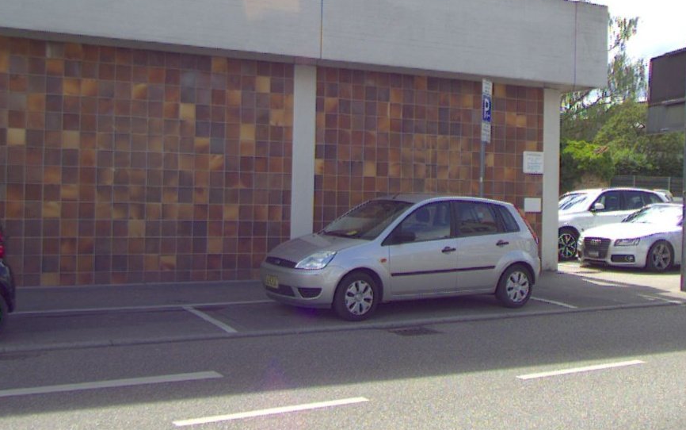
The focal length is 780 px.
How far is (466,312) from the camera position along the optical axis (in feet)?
32.0

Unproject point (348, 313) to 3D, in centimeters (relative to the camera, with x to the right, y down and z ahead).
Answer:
(4, 112, 931)

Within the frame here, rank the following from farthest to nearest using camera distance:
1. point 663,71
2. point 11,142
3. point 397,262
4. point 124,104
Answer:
point 663,71, point 124,104, point 11,142, point 397,262

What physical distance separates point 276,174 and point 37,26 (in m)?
4.27

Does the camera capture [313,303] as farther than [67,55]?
No

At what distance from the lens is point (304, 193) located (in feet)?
42.7

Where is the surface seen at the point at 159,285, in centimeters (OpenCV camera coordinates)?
(-260, 95, 1095)

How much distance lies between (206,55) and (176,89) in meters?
0.73

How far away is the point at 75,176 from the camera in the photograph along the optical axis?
445 inches

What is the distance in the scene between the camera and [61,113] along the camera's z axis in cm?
1118

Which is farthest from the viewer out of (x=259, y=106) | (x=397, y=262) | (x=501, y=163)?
(x=501, y=163)

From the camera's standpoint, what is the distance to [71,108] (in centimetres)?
1121

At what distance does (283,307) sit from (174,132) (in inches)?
151

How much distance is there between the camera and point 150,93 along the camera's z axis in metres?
11.7

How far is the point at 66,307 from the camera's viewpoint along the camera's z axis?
8.88 metres

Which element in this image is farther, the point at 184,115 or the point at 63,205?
the point at 184,115

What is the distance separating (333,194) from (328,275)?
13.9ft

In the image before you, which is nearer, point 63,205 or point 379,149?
point 63,205

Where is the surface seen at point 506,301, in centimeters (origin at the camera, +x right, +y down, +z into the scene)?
(213, 108, 1045)

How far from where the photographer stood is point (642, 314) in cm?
967

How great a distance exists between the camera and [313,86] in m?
13.0

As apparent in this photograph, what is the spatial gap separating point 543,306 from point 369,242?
2.59m

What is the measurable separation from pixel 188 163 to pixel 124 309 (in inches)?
142
